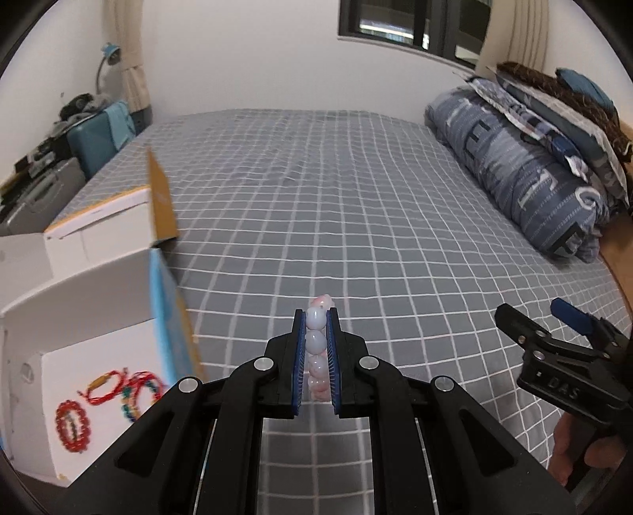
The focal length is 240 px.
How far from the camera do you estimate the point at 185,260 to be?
370 mm

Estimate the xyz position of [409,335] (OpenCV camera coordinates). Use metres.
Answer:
(0.127, 0.101, 0.298)

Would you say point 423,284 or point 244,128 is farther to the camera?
point 244,128

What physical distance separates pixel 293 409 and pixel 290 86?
3.860 feet

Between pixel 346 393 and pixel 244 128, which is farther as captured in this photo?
pixel 244 128

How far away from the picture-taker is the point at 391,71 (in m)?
0.814

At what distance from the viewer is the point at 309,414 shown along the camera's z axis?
225mm

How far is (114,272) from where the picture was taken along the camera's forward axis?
0.682 ft

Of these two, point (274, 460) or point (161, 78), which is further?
point (161, 78)

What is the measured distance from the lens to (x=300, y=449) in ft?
0.640

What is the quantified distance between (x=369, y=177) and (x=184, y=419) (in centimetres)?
68.7

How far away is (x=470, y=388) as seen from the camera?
0.787 feet

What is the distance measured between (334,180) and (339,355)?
1.925 feet

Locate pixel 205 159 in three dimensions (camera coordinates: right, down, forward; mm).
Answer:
(-357, -330, 691)

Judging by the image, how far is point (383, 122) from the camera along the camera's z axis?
36.25 inches

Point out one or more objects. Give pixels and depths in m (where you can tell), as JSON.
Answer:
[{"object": "checked bed", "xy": [356, 197], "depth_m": 0.561}, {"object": "open white box", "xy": [79, 317]}, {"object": "pale pink bead bracelet", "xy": [317, 349]}]

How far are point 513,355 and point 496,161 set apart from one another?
596mm

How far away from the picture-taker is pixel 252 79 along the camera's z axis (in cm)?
85.6
